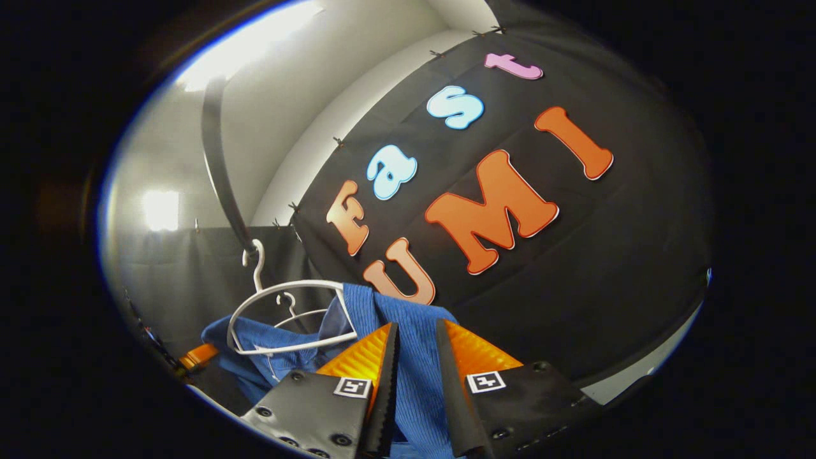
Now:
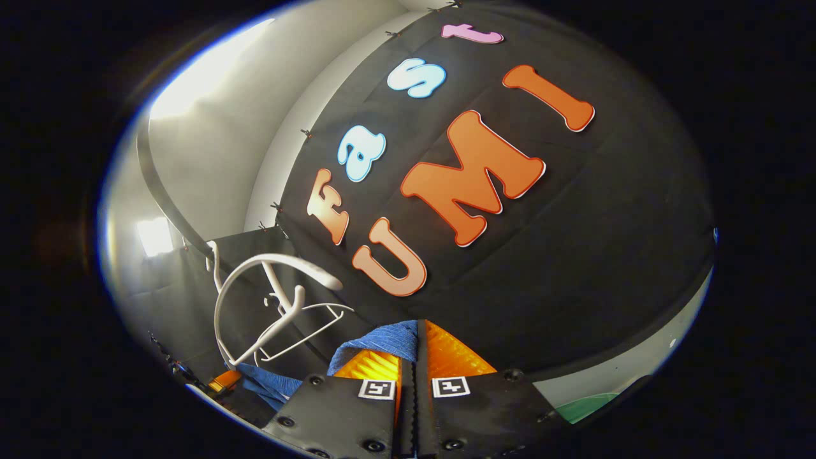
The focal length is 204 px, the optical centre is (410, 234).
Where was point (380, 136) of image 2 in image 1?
[412, 160]
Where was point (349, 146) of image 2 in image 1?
[380, 164]
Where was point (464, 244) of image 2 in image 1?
[475, 272]
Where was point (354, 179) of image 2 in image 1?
[380, 196]
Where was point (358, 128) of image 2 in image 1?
[392, 148]
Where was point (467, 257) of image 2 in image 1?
[475, 284]
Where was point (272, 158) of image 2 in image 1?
[294, 158]
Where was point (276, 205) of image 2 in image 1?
[294, 206]
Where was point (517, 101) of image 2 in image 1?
[544, 145]
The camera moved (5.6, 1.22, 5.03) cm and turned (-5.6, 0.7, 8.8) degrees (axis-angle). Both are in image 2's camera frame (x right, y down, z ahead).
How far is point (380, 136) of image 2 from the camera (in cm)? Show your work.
Match in image 1: (412, 160)
Lens distortion: too large to triangulate
Depth ~ 66.1 cm
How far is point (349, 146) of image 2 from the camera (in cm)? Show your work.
Match in image 1: (380, 164)
Lens distortion: too large to triangulate
Depth ~ 74.8 cm
